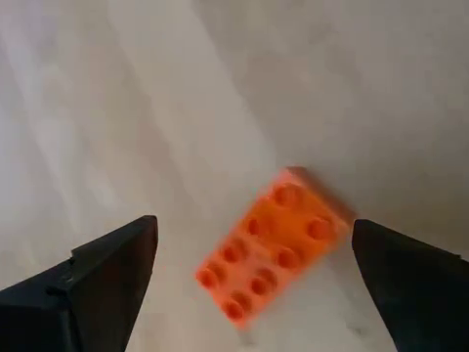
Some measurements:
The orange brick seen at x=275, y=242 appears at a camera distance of 5 inches.
